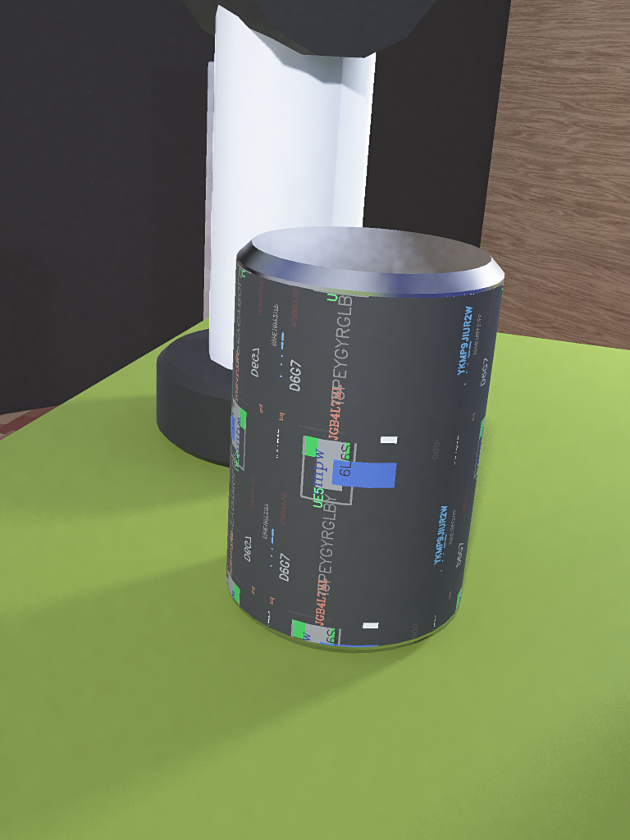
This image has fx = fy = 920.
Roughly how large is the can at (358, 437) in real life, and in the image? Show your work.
Actual span ≈ 12.5 cm
Edge pixels: (344, 652), (372, 228)
Span in pixels = sqrt((372 - 344)^2 + (652 - 228)^2) = 425 px
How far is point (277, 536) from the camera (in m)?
0.253
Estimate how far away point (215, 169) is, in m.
0.368
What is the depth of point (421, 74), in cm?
348.7
